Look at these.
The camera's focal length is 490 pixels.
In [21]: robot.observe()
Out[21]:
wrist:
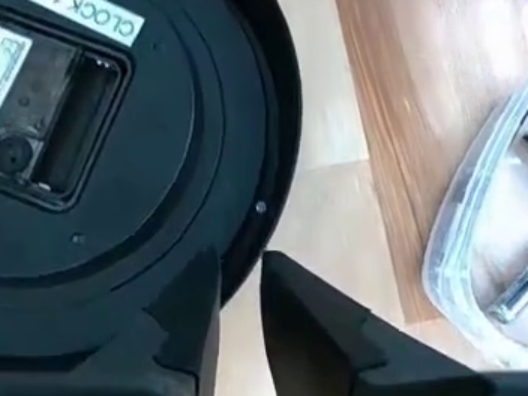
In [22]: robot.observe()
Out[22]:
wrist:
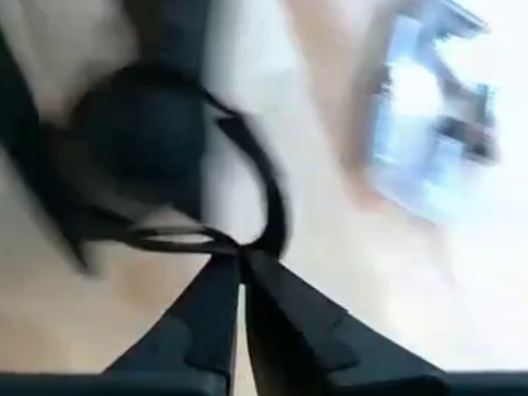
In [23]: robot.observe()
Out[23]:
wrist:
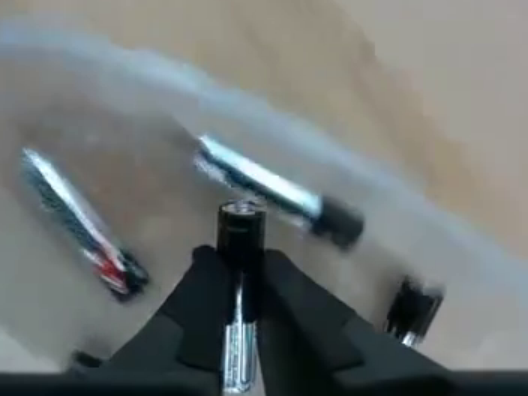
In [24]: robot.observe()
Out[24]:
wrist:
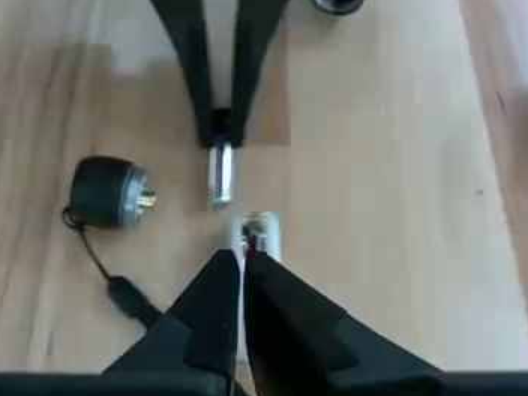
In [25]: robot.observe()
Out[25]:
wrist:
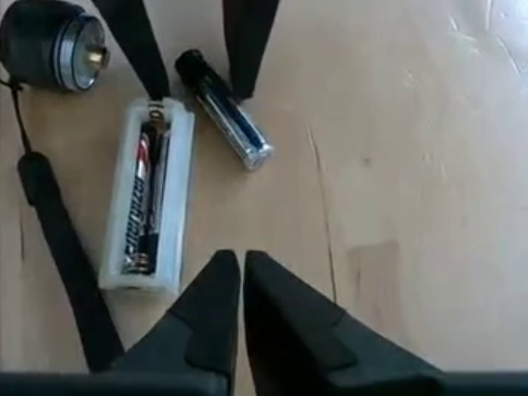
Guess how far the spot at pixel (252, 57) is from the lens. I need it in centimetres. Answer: 14.7 cm
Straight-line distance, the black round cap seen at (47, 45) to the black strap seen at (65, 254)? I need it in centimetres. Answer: 6.1 cm
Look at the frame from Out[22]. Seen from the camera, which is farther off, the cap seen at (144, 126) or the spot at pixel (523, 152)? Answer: the spot at pixel (523, 152)
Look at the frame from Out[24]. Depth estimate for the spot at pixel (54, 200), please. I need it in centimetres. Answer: 19.2 cm
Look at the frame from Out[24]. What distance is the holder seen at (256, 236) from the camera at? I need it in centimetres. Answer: 19.7 cm
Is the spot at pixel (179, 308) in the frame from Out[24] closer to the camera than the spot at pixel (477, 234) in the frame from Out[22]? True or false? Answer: true
